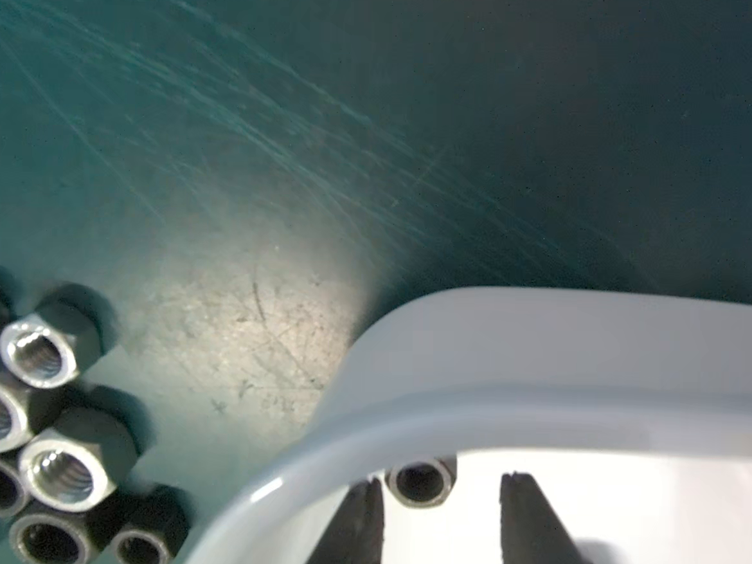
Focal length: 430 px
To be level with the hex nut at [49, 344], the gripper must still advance 3cm.
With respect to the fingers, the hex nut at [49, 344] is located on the left.
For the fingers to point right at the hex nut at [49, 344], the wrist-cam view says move up.
